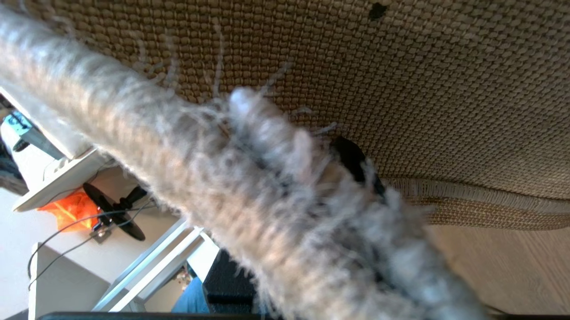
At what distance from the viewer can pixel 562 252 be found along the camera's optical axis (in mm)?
375

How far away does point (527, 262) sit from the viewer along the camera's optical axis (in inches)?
17.11

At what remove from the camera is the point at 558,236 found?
0.36 m

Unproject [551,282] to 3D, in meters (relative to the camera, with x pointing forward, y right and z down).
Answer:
(0.430, 0.402, 0.176)

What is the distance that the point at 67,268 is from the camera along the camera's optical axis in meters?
1.14

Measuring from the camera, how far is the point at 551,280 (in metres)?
0.43

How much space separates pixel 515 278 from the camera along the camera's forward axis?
0.49 metres

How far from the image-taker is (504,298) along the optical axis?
0.56m

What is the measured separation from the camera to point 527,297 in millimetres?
508

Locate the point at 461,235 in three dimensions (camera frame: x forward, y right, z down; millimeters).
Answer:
(506, 313, 124)

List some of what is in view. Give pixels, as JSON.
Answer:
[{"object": "rug", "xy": [231, 178]}]
